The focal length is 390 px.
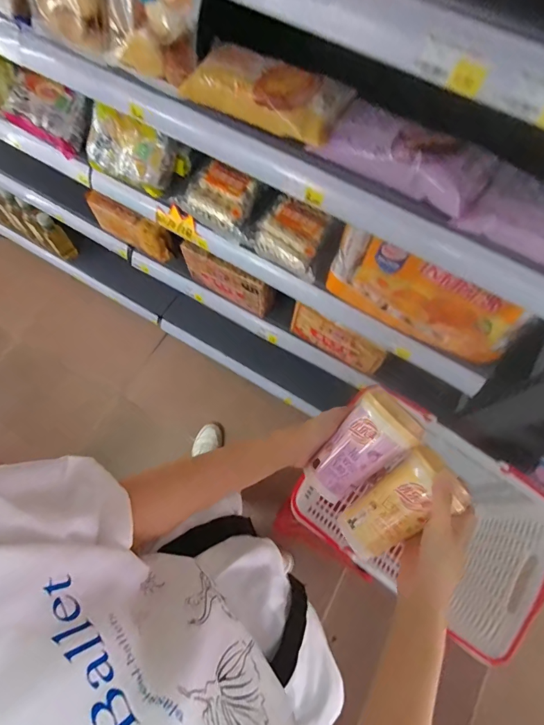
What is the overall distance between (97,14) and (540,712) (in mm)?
2429

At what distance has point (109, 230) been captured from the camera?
40.26 inches

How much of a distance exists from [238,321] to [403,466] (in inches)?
25.80

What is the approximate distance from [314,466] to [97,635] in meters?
0.280

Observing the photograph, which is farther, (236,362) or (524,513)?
(236,362)

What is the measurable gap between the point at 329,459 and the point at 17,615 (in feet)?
1.075

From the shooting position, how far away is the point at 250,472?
0.453m

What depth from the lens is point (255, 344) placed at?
1.421 m

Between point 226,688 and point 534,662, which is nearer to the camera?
point 226,688

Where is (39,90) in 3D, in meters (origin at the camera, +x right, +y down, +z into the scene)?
(-0.443, -0.519, 0.744)

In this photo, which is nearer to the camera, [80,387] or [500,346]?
[500,346]

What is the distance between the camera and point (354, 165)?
0.473m

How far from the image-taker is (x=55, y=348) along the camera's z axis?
161.2 centimetres

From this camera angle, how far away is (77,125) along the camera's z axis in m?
0.764

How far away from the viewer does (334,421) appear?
1.575 feet

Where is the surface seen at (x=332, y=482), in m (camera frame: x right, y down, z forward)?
(0.071, 0.140, 0.454)

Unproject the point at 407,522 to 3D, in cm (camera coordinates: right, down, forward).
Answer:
(14.9, 17.7, 43.0)

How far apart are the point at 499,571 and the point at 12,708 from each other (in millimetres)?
818

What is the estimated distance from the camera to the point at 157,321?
53.33 inches

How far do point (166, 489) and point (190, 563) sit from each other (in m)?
0.078

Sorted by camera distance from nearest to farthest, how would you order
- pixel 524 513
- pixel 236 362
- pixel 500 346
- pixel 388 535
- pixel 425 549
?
pixel 425 549 < pixel 388 535 < pixel 500 346 < pixel 524 513 < pixel 236 362

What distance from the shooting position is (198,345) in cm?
145.2

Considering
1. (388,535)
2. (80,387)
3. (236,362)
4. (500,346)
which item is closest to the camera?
(388,535)
